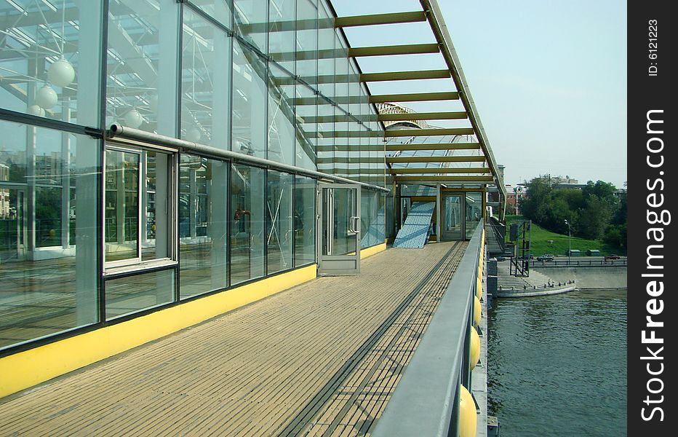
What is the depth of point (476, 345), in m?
4.682
